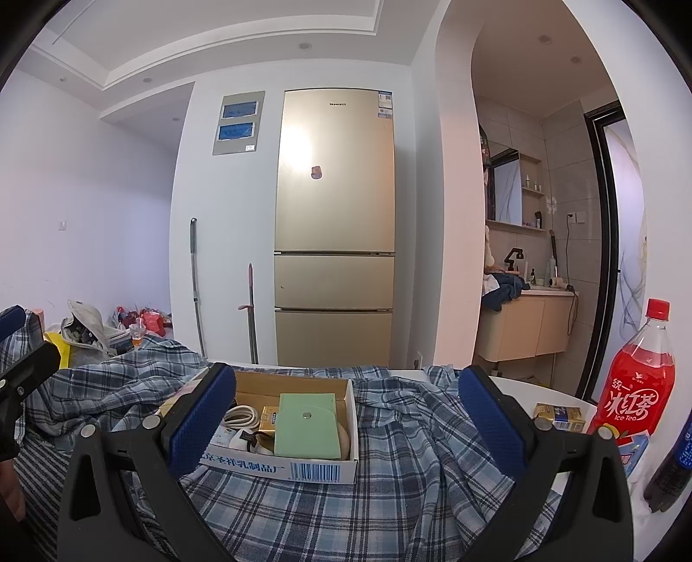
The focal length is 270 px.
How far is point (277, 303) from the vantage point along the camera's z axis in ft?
3.76

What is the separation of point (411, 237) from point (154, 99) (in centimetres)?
261.9

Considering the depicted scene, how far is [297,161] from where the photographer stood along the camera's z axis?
42.01 inches

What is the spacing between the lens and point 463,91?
1.09 m

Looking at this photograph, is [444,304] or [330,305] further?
[444,304]

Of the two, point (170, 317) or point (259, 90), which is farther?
point (170, 317)

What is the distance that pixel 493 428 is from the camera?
7.5 centimetres

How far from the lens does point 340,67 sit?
4.787ft

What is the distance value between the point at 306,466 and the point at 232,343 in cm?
165.5

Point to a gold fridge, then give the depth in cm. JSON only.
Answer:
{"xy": [335, 229], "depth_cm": 111.2}

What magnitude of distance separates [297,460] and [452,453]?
0.575ft

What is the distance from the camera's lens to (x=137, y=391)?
11.73 inches

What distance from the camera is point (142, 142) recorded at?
7.190 ft

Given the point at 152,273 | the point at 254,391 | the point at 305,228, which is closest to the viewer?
the point at 254,391

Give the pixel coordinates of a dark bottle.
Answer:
[675, 458]

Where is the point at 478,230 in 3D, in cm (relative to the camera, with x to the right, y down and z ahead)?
(67.9, -29.6, 120.3)

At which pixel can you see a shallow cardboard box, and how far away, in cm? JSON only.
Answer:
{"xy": [303, 467], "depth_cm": 21.6}

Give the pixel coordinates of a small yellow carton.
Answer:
(558,415)

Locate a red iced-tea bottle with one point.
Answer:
[636, 376]

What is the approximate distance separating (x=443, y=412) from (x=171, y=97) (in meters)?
2.87

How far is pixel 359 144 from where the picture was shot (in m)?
1.06

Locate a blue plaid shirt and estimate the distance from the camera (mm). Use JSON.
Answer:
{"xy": [415, 476], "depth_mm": 229}

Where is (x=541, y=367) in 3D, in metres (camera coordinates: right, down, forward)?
(1.634, 0.656, 1.691)
